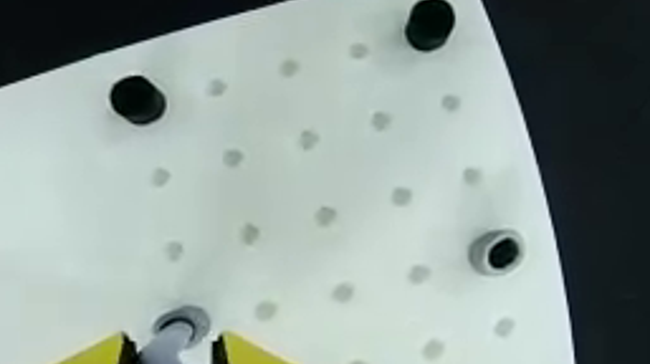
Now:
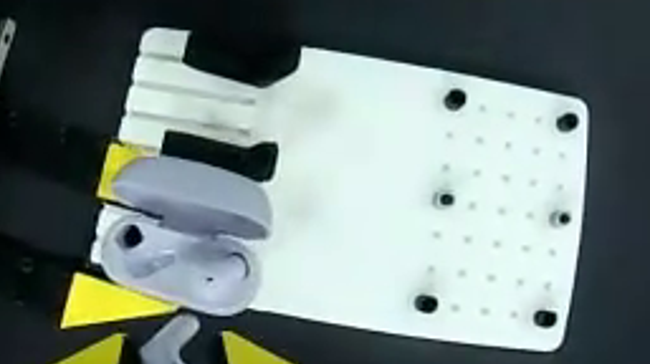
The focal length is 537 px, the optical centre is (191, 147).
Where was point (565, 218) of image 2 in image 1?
[509, 238]
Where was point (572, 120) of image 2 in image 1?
[440, 13]
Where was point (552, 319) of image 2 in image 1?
out of view
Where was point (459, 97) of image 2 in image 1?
[142, 90]
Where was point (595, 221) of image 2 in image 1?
[583, 203]
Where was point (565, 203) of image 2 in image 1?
[498, 206]
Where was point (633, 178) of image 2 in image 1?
[627, 72]
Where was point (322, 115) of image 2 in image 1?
out of view
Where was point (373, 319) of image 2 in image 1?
out of view
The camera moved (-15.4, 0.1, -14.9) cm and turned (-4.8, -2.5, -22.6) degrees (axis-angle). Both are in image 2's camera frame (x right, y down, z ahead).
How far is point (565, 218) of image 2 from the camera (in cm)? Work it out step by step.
Match in image 1: (509, 238)
Lens distortion: too large to triangulate
Depth ~ 25.7 cm
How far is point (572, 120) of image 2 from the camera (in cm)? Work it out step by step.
Match in image 1: (440, 13)
Lens distortion: too large to triangulate
Depth ~ 26.7 cm
